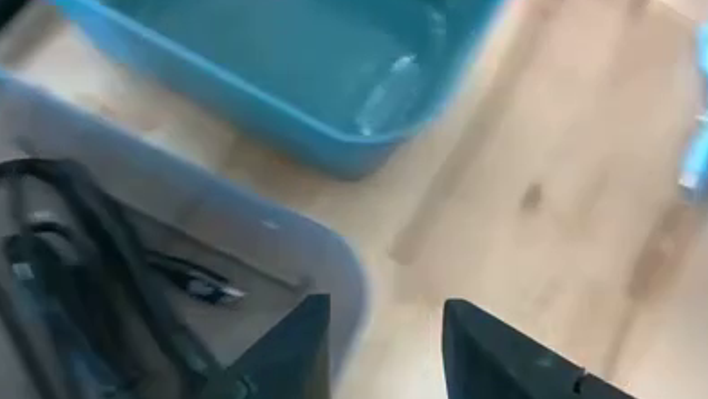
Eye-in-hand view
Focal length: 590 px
<question>depth of the point at (428, 235)</question>
<answer>29.6 centimetres</answer>
<question>Compare the depth of the point at (251, 37) and the point at (125, 360); which is closer to the camera?</question>
<answer>the point at (125, 360)</answer>
<question>How far away does the point at (181, 396) sit from the point where this was shot?</question>
<answer>25.5 centimetres</answer>
